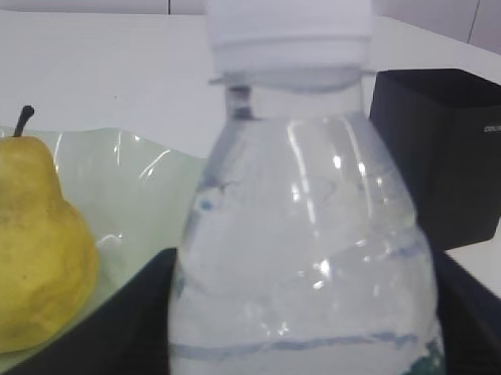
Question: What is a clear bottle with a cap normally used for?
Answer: It is normally used for holding a liquid such as water.

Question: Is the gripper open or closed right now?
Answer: The gripper is open, with its dark fingers spread apart on either side of the bottle.

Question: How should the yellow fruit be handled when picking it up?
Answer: Grip it gently around its body so that it doesn't get bruised.

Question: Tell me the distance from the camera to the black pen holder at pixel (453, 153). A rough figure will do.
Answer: 29 centimeters.

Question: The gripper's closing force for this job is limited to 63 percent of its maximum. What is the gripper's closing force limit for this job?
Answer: The closing force is limited to 63 percent of the gripper's maximum.

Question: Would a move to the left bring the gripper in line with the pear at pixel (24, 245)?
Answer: Yes.

